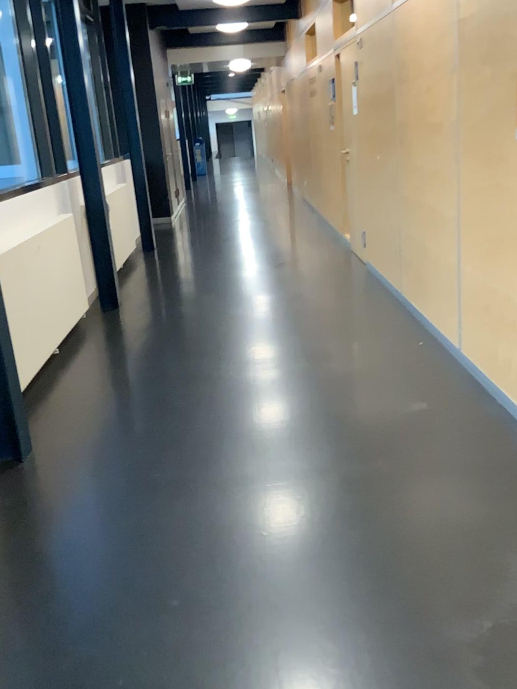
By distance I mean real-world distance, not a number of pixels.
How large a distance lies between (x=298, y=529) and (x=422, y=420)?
3.65 feet

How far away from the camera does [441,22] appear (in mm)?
4299

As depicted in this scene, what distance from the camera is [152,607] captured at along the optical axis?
7.98 ft

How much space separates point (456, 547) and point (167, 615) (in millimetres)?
965

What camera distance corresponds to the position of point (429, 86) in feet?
15.2

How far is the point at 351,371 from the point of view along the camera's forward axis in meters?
4.46

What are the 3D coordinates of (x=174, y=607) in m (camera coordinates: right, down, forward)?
(-0.26, 0.81, 2.42)

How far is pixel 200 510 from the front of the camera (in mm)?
3030

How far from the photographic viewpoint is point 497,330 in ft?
12.4

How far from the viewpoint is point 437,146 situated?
457cm

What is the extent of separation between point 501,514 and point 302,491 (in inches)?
30.1

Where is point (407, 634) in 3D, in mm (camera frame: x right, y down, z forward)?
(416, 810, 2195)

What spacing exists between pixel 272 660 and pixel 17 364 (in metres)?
2.79

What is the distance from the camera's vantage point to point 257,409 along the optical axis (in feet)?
13.2

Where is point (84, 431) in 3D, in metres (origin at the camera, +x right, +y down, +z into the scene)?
(-0.86, 0.43, 3.94)

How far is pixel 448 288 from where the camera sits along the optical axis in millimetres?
4625
